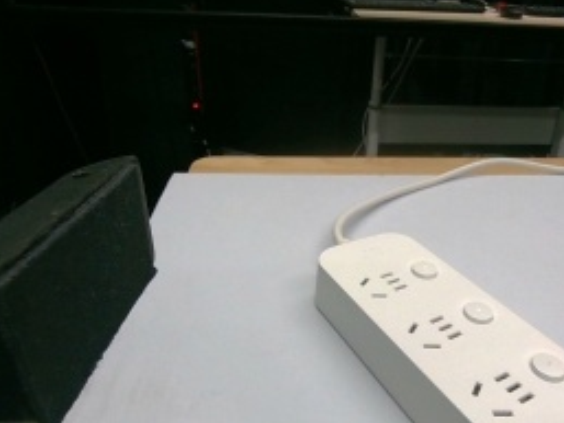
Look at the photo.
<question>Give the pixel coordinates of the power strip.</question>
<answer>x=488, y=356</answer>
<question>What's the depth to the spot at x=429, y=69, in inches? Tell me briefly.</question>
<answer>79.7 inches from the camera.</answer>
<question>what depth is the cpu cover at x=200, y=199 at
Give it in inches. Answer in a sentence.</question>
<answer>I can't tell, because I don't see any cpu cover.</answer>
